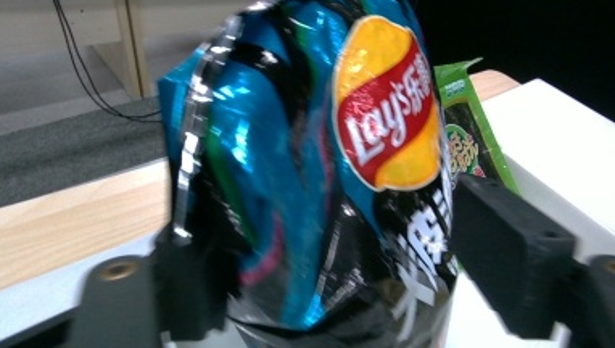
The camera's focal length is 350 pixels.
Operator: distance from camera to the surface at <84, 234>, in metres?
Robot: 0.247 metres
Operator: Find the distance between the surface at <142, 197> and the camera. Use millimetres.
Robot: 279 millimetres
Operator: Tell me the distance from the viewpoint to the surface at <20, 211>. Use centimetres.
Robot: 25.2 centimetres
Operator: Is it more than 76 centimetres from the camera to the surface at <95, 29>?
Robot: yes
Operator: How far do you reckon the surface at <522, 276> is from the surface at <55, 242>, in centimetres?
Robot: 27.5 centimetres
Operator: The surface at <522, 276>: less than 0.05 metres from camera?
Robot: no
